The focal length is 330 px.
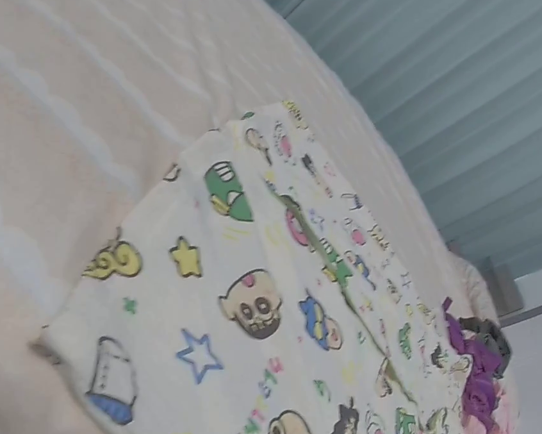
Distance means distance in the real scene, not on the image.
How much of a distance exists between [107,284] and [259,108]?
1.087ft

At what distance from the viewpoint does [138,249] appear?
0.497 ft

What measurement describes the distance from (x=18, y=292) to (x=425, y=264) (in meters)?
0.865

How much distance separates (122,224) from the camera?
15.2cm

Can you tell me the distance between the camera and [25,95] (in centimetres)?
15.3

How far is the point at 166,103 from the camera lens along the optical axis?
26.1cm

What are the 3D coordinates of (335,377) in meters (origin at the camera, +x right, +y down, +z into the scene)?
(0.054, 0.113, 0.238)

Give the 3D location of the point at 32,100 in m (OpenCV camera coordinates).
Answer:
(-0.121, -0.073, 0.155)

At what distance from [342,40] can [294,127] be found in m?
1.303

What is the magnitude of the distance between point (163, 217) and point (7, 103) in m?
0.105

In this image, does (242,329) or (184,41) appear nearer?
(242,329)

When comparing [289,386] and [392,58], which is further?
[392,58]

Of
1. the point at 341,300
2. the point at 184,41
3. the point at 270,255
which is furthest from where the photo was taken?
the point at 184,41

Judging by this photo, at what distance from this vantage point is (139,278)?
0.144m

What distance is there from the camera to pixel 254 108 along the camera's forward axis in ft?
1.327

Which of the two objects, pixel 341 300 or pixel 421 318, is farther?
pixel 421 318

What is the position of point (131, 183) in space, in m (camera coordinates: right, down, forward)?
(-0.075, -0.022, 0.177)

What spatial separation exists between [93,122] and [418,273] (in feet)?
2.227

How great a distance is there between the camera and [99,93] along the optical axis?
203 mm

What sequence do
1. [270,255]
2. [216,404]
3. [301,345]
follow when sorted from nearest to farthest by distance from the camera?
[216,404], [301,345], [270,255]

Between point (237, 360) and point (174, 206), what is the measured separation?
0.091m

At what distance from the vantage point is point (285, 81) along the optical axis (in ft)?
2.002

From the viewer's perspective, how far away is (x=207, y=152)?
252 mm
